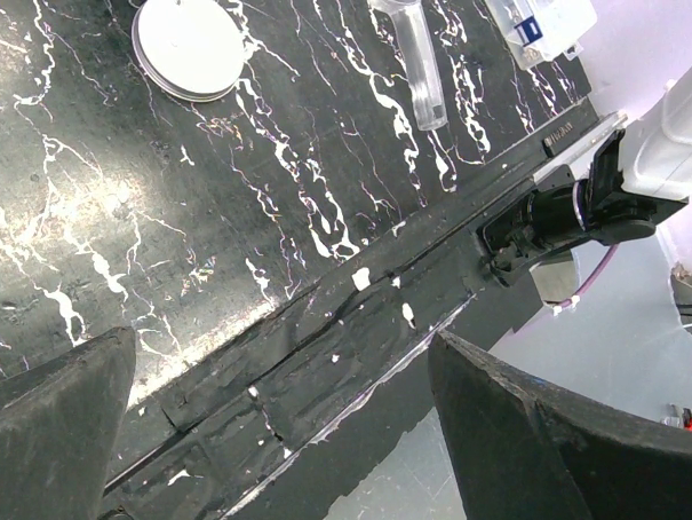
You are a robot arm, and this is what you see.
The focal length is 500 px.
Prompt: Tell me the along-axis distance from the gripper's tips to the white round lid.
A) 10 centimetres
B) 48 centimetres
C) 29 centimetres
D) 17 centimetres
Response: C)

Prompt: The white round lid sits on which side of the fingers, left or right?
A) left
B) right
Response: A)

